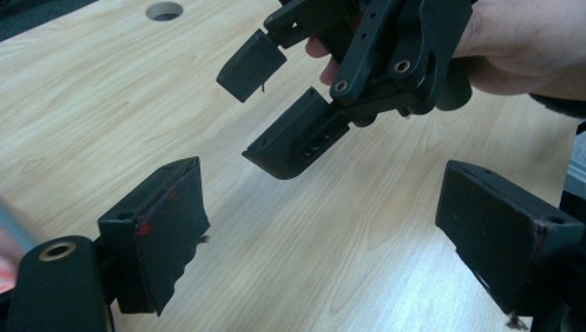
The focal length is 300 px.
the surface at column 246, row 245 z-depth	24 cm
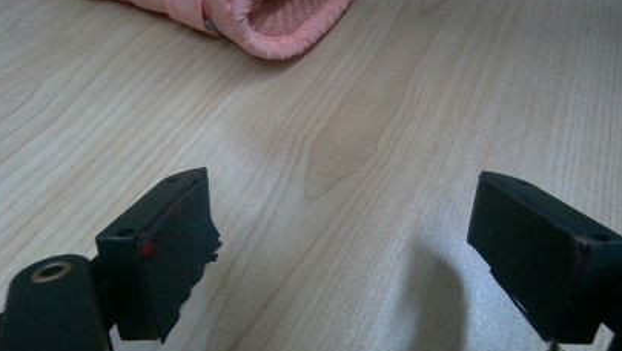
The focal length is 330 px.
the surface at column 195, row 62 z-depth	16 cm
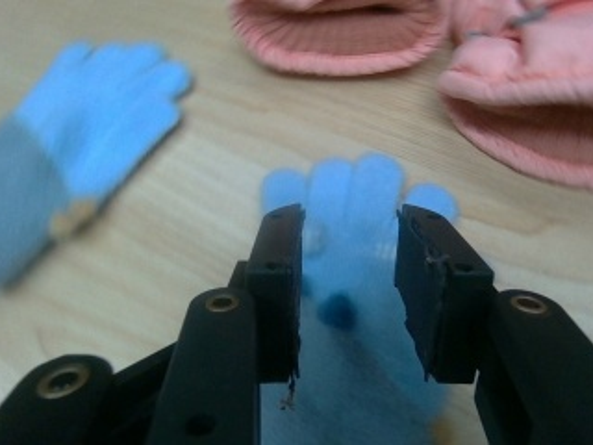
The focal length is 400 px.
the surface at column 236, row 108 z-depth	19 cm
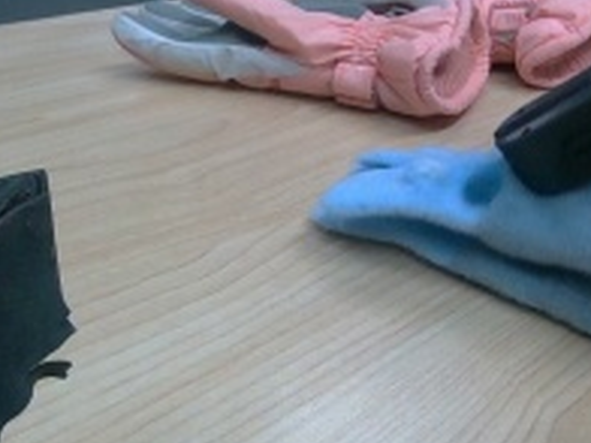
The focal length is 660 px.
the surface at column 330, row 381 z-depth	18 cm
